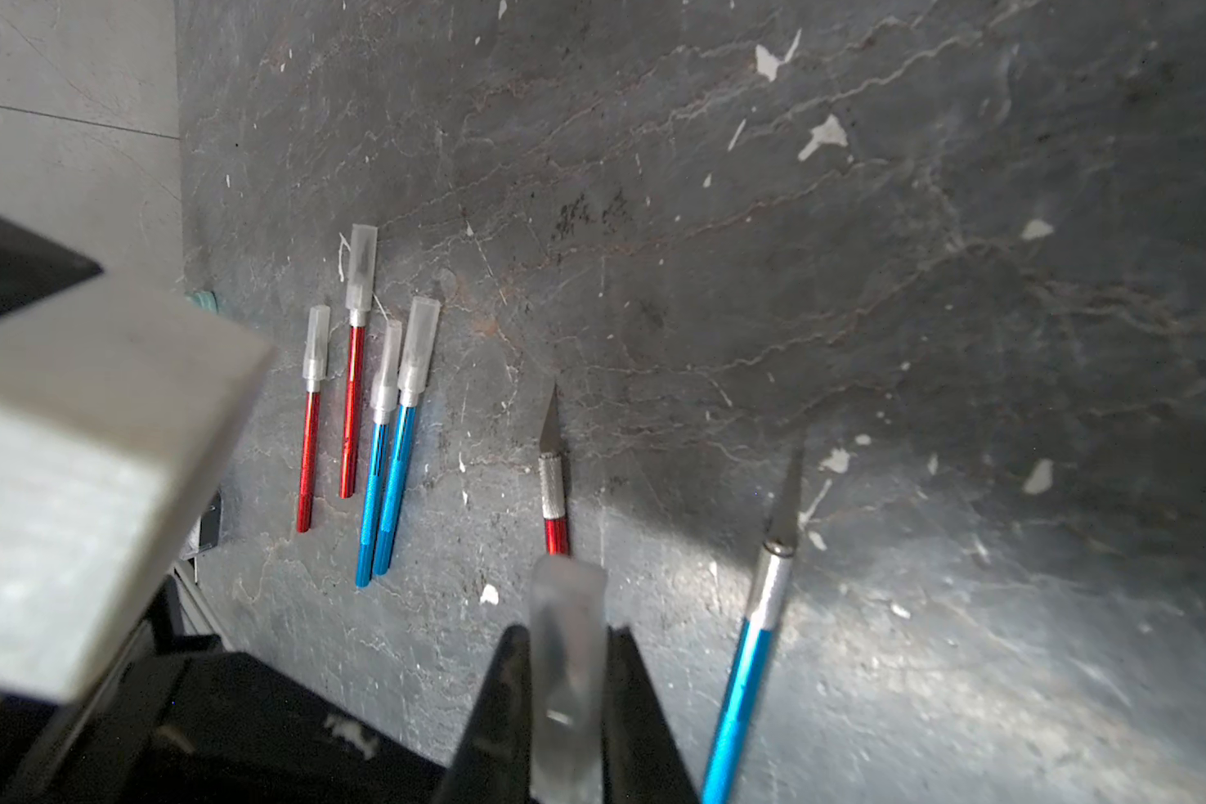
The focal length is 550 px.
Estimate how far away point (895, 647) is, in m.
0.127
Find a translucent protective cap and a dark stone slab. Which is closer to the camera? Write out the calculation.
Translucent protective cap: pixel (424, 309), depth ~ 23.9 cm
Dark stone slab: pixel (1073, 265), depth ~ 10.3 cm
Comparison: 10.3 < 23.9
Answer: dark stone slab
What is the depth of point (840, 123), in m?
0.129
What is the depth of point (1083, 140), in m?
0.101
